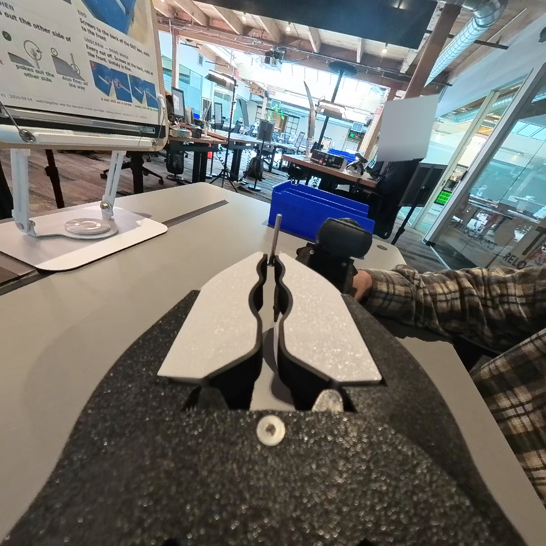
Input: Is point x=74, y=187 located more distant from the camera compared to point x=341, y=161?
Options: No | Yes
Output: Yes
Input: Range to point x=158, y=192?
Options: 0.37 m | 1.19 m | 0.66 m
Output: 0.66 m
Input: Guess how far point x=500, y=43 is from the lens.
Options: 0.61 m | 2.08 m | 1.13 m | 3.82 m
Output: 3.82 m
